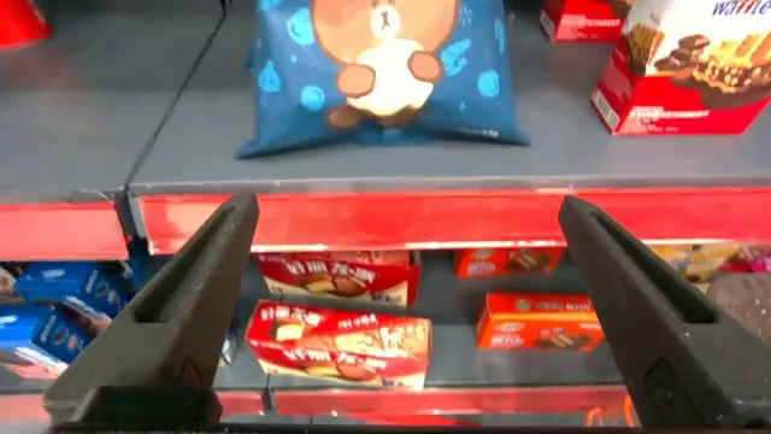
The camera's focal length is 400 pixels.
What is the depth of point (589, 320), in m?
0.536
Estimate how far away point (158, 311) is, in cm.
7.9
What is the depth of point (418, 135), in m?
0.276
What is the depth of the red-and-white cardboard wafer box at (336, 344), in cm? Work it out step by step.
True size ≈ 23.8 cm
Edge pixels: (246, 334), (429, 355)
Size in the image = √((429 - 246)² + (355 - 334)²) = 184 px
Distance from the camera = focal length · true size / size in the image = 400 · 23.8 / 184 = 51.7 cm
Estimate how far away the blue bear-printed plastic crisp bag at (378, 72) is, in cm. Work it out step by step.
True size ≈ 16.0 cm
Edge pixels: (254, 78), (509, 66)
Size in the image = √((509 - 254)² + (78 - 66)²) = 255 px
Distance from the camera = focal length · true size / size in the image = 400 · 16.0 / 255 = 25.1 cm
